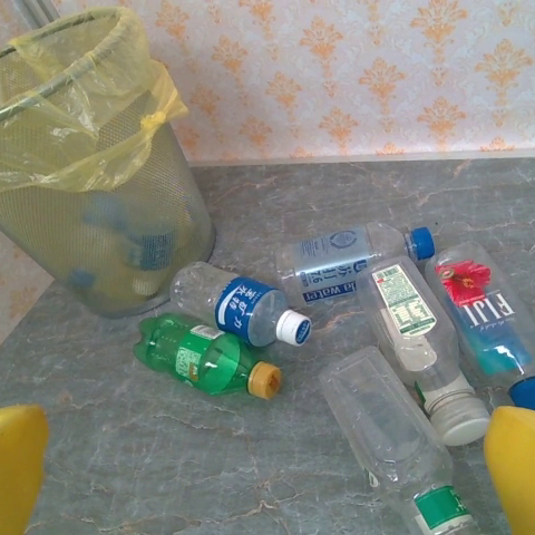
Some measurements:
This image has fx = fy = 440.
> Suppose the blue-labelled bottle at x=503, y=342 stays put and the white-labelled bottle at x=401, y=454 is blown toward it. Would the white-labelled bottle at x=401, y=454 drift to the right in the photo?
Yes
> If the white-labelled bottle at x=401, y=454 is towed to the left on screen, is it being pulled toward the blue-labelled bottle at x=503, y=342?
No
